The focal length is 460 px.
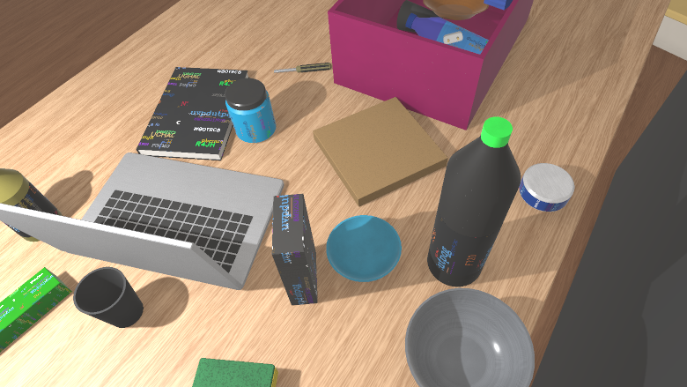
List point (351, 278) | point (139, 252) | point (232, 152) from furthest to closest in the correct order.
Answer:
point (232, 152), point (351, 278), point (139, 252)

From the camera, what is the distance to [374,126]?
2.882 feet

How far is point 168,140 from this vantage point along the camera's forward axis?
0.892 m

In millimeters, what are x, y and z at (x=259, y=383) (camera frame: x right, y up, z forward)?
(-111, -252, 610)

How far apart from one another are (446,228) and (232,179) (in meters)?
0.417

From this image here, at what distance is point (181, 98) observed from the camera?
3.146 feet

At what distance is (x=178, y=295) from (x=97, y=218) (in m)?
0.216

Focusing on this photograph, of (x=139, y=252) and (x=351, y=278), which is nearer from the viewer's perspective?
(x=139, y=252)

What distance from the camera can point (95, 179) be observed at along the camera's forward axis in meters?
0.871

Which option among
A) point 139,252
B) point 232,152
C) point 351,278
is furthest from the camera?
point 232,152

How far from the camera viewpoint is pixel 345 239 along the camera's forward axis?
757mm

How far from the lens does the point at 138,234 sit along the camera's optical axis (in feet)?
1.825

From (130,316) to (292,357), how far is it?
246 mm

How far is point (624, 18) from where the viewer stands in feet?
3.516

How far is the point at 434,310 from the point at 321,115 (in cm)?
46.8

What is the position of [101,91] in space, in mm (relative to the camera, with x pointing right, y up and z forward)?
(-519, 219, 1012)

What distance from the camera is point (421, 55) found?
81.7cm

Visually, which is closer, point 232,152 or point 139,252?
point 139,252

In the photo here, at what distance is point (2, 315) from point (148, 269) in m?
0.204

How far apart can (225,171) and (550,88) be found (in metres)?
0.679

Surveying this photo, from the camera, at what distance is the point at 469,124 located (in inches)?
35.55

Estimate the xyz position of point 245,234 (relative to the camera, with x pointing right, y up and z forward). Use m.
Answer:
(-0.163, -0.069, 0.770)
